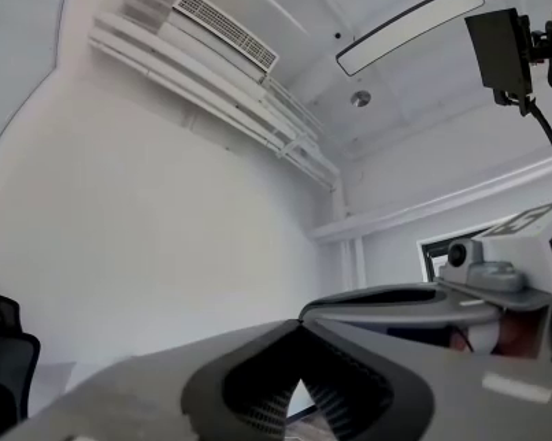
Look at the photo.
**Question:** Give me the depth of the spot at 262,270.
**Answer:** 187.3 centimetres

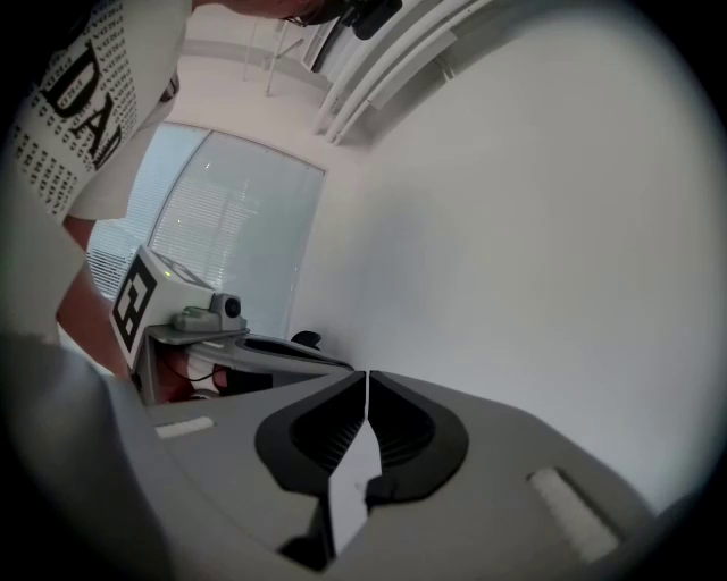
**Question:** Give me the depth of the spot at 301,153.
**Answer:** 118.8 centimetres

